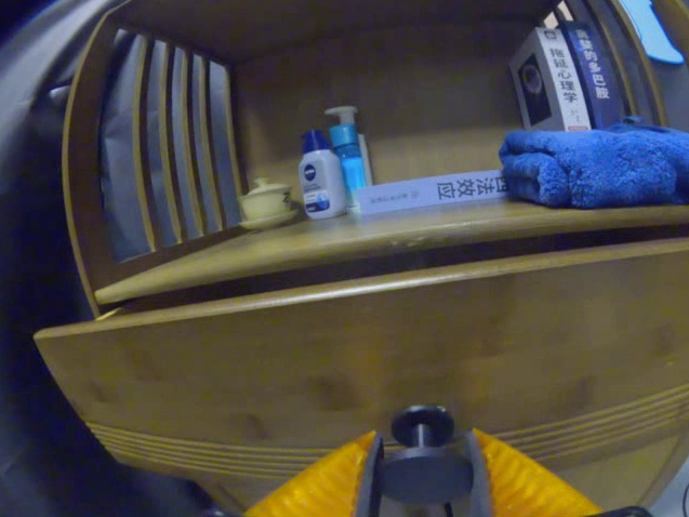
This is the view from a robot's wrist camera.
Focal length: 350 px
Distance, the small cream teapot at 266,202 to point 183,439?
Around 0.385 metres.
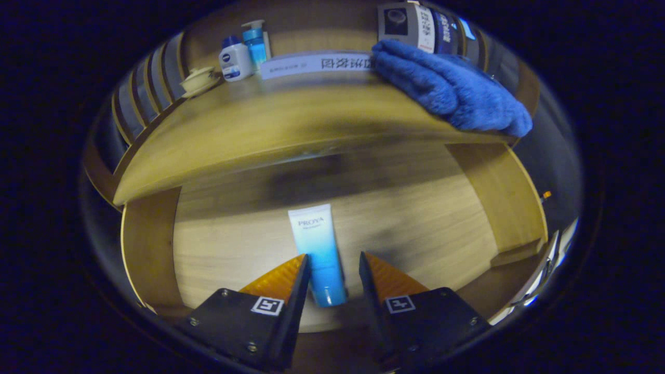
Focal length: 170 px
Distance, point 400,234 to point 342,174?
Around 0.126 metres.
